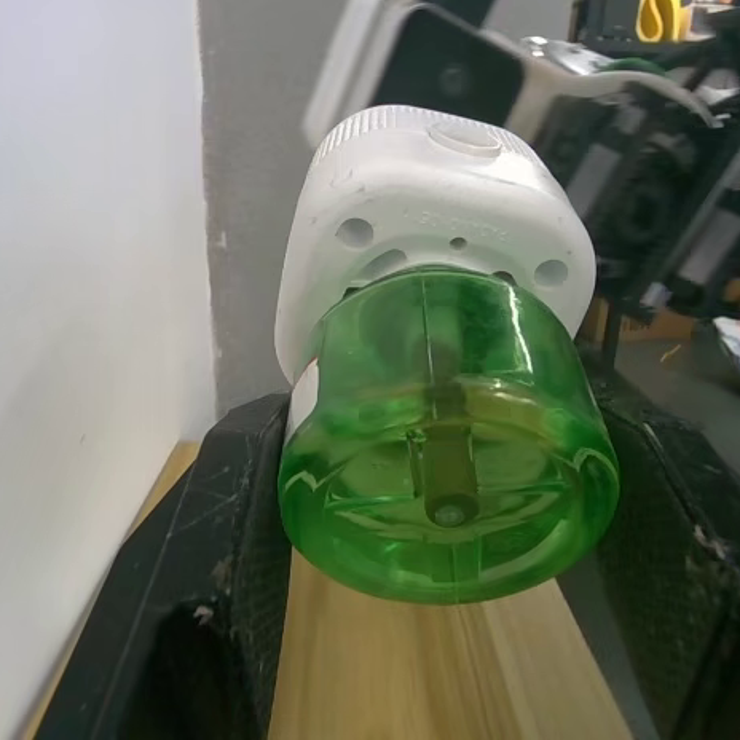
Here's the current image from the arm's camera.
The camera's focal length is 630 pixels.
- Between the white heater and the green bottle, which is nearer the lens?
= green bottle
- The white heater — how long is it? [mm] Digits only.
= 75
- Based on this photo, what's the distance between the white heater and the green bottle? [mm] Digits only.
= 36
